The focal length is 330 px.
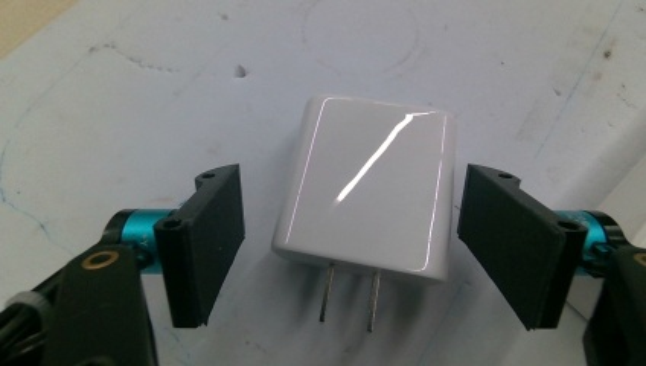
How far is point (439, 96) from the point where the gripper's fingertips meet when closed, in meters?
0.053

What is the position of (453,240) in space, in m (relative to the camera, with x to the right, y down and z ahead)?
(0.041, 0.018, 0.102)

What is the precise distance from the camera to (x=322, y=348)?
9.3 centimetres

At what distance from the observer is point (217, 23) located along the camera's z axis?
0.468 feet

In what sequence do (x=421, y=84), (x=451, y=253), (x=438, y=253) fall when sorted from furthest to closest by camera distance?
(x=421, y=84), (x=451, y=253), (x=438, y=253)

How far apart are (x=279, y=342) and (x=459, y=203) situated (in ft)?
0.224

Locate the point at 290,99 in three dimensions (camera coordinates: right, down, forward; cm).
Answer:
(-1.2, -3.1, 12.6)

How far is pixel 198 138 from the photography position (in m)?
0.121

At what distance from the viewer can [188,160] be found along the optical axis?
0.117 metres

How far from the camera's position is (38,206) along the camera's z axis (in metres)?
0.113

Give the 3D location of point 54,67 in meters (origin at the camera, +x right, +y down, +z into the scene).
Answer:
(-0.111, -0.048, 0.136)

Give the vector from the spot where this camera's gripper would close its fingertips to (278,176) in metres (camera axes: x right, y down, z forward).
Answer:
(-0.026, -0.009, 0.001)

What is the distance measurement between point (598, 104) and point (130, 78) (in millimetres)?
181

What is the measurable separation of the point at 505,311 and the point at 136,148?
0.134 meters

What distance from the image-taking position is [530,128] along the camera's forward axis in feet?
0.387

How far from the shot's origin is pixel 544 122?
0.389 feet

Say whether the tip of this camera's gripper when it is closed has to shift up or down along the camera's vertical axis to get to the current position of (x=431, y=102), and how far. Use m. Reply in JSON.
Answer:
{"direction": "up", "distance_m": 0.036}

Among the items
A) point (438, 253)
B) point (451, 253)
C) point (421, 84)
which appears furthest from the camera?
point (421, 84)

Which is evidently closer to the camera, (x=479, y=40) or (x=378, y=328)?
(x=378, y=328)

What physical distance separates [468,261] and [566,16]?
0.119 m

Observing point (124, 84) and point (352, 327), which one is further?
point (124, 84)

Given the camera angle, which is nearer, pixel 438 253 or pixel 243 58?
pixel 438 253

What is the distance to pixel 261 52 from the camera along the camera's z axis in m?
0.135

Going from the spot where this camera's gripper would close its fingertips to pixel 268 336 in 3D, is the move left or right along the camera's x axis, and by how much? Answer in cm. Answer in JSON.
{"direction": "left", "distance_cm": 2.6}

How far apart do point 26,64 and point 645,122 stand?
0.242m

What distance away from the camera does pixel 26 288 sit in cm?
10.2

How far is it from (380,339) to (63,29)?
0.179 meters
